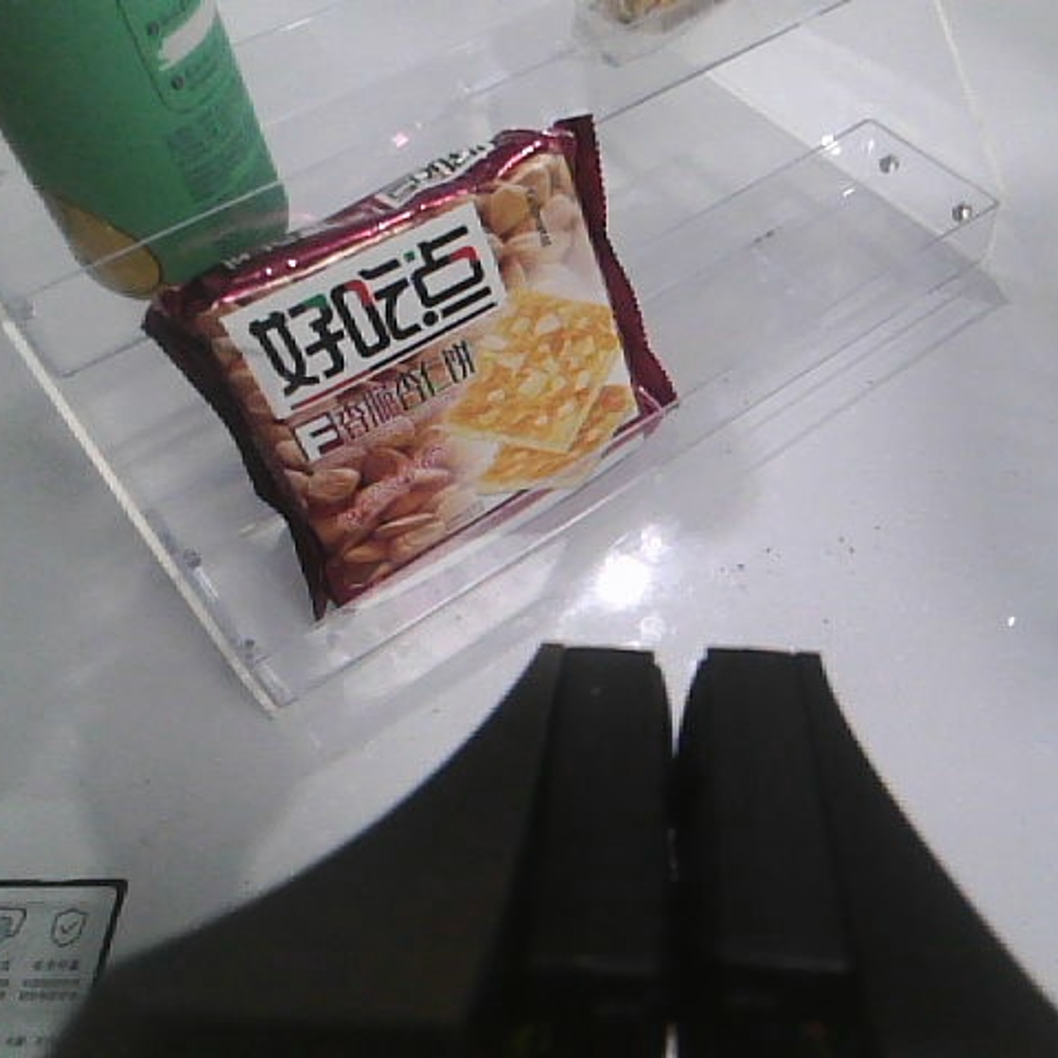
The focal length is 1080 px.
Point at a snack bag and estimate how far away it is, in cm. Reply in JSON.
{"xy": [430, 358], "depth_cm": 33.2}
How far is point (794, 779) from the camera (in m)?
0.090
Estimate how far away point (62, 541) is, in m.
0.399
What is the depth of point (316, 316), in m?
0.306
